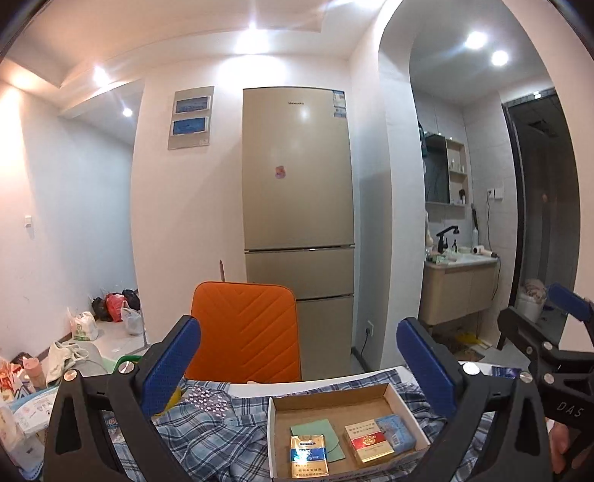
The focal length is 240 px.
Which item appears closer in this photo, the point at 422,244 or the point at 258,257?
the point at 258,257

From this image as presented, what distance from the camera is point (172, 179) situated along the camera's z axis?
1423 millimetres

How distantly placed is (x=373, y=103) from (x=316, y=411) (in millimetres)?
1551

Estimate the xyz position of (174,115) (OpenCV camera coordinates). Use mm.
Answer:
(-892, -928, 1373)

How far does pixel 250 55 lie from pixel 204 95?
0.50 m

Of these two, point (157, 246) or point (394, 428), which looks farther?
point (157, 246)

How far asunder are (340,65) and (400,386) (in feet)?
6.77

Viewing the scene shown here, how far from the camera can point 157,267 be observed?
4.787 feet

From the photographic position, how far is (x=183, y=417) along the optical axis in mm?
294

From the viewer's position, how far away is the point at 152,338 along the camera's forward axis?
1.51 metres

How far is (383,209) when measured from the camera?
1.29m

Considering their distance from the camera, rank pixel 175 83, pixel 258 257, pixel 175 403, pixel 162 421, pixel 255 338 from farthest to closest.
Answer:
pixel 175 83, pixel 258 257, pixel 255 338, pixel 175 403, pixel 162 421

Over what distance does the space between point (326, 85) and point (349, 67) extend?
0.31m

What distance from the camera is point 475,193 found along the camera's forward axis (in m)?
1.68

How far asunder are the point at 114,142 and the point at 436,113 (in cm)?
389.1

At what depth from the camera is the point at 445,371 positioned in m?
0.06

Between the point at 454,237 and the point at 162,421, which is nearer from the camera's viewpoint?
the point at 162,421

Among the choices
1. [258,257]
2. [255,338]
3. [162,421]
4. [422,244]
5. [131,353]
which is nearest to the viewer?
[162,421]

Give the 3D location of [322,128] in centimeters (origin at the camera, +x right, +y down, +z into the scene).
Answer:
(11.9, -54.1, 102.9)

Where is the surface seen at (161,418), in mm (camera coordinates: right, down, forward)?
(-231, 297, 259)

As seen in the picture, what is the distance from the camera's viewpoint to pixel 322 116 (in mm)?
1024

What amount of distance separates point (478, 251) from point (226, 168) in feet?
6.67

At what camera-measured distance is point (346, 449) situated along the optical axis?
26.2cm
